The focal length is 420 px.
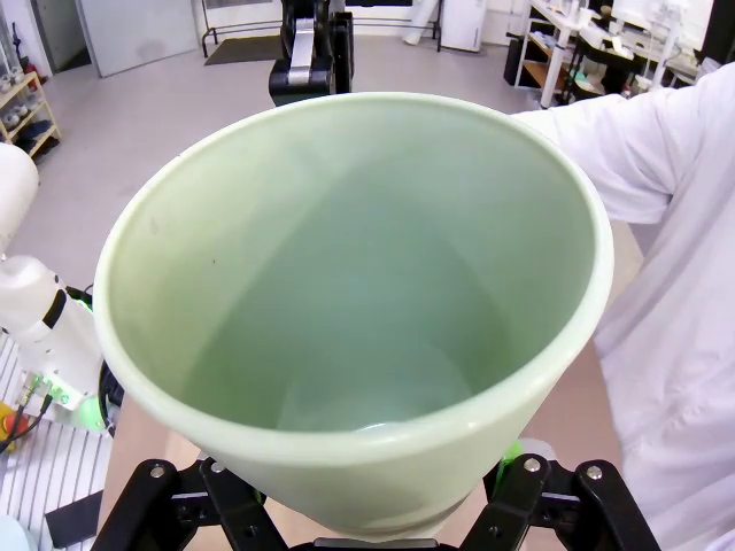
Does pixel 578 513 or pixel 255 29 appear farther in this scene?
pixel 255 29

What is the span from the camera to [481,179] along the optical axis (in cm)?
10.6

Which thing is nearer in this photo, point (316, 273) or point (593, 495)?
point (593, 495)

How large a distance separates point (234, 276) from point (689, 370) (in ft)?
1.338

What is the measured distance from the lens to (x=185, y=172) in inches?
3.88

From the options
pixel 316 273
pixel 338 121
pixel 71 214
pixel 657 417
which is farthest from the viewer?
pixel 71 214

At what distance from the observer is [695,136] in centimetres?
29.1

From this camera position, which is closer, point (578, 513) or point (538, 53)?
point (578, 513)

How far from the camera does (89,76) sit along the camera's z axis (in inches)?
122.24

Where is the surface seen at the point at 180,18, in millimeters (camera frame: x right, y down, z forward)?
(-1690, -2343, 2865)

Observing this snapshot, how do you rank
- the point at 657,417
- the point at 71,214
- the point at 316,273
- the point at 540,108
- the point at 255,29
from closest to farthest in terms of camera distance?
the point at 316,273
the point at 657,417
the point at 71,214
the point at 540,108
the point at 255,29

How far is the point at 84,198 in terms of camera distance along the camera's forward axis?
194.7 centimetres

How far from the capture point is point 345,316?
149 millimetres

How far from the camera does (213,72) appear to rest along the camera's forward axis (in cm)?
284.1

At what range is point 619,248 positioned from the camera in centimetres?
181.9

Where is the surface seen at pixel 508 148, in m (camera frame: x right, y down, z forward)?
(0.034, -0.034, 0.096)

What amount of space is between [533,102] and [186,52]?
9.950 feet

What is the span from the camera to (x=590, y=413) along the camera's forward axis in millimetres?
428

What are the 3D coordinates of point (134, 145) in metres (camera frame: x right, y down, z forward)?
(-1.505, -0.885, 2.239)

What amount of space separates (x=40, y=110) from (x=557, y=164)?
11.787 feet

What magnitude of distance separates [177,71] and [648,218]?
3.610 meters

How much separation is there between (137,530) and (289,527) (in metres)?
0.335

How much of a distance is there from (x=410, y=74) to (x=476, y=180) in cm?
307.8
